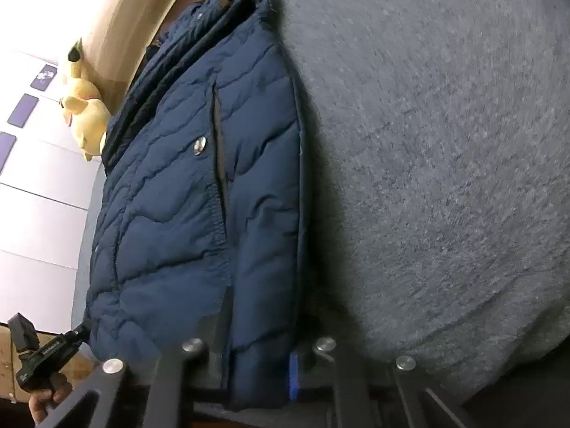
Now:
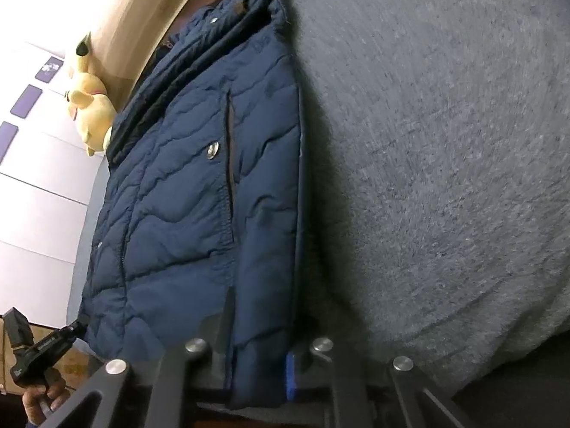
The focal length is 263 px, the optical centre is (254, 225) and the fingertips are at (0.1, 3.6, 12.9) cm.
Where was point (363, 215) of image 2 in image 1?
[358, 208]
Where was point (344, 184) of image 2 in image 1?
[336, 175]
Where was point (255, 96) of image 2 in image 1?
[244, 89]
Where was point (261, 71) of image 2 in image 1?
[249, 62]
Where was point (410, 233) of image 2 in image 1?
[411, 226]
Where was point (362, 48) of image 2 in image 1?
[349, 28]
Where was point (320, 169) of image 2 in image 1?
[315, 163]
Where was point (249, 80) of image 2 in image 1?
[235, 71]
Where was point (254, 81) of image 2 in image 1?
[241, 72]
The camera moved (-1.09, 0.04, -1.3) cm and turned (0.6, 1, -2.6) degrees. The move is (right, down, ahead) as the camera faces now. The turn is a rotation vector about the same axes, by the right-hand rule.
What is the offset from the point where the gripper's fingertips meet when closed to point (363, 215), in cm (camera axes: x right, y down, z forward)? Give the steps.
Match in image 1: (358, 208)
Lens distortion: too large to triangulate
Estimated depth ≈ 13.2 cm
Right of the camera ≈ 5.8 cm
Down from the camera ≈ -0.5 cm
From the fingertips = (right, down, depth) - fingertips = (5.8, -0.5, 13.2) - (0.1, 3.6, 12.9) = (5.7, -4.1, 0.3) cm
Is that point where the fingertips would close? no
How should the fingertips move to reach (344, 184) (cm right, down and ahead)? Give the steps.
Match in image 1: (336, 175)
Lens distortion: too large to triangulate
Estimated depth ≈ 14.4 cm
Right of the camera ≈ 5.2 cm
Down from the camera ≈ -2.3 cm
From the fingertips = (right, down, depth) - fingertips = (5.2, -2.3, 14.4) - (0.1, 3.6, 12.9) = (5.1, -5.9, 1.5) cm
Is that point where the fingertips would close? no
